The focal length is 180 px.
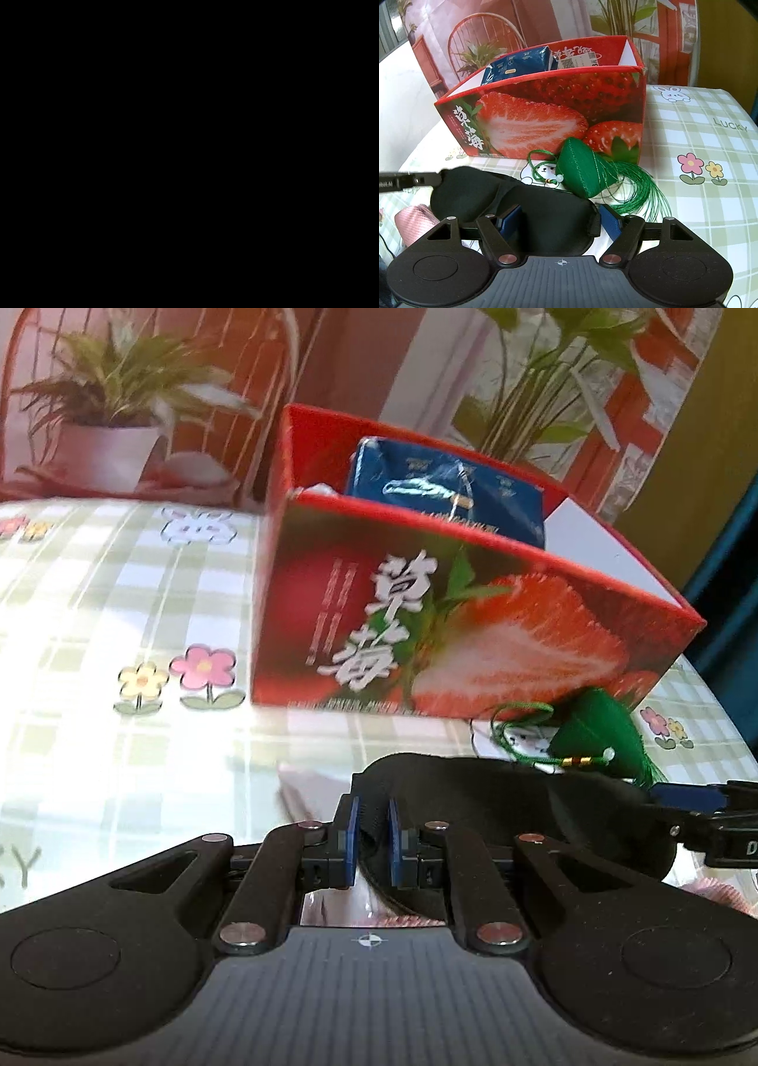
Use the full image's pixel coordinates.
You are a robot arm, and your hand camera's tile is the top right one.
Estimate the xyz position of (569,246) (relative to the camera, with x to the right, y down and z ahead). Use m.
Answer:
(0.007, 0.065, 0.129)

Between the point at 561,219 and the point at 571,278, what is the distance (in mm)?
91

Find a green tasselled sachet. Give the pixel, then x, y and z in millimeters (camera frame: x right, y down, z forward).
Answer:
(582, 172), at (21, 8, 167)

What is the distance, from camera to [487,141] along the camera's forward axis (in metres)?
0.261

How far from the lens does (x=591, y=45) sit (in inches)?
11.60

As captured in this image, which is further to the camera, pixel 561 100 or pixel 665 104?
pixel 665 104

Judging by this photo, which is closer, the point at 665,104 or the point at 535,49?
the point at 535,49

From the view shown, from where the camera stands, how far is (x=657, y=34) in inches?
12.52

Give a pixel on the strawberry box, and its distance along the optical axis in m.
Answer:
[559, 119], 0.189 m

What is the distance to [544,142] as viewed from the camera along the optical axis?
0.225 m

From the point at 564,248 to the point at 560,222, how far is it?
0.022 metres

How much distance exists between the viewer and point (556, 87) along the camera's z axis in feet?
0.523

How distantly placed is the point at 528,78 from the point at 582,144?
90 millimetres

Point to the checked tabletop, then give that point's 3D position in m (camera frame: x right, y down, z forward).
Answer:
(698, 146), at (0.204, -0.026, 0.202)

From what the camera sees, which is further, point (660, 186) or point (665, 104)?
point (665, 104)

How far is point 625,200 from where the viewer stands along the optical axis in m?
0.184

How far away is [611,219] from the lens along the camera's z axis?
0.104 m

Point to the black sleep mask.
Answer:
(530,213)

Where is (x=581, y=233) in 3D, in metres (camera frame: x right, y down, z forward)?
(0.016, 0.055, 0.134)

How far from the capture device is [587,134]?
0.194m

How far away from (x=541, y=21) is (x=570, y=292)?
0.566m
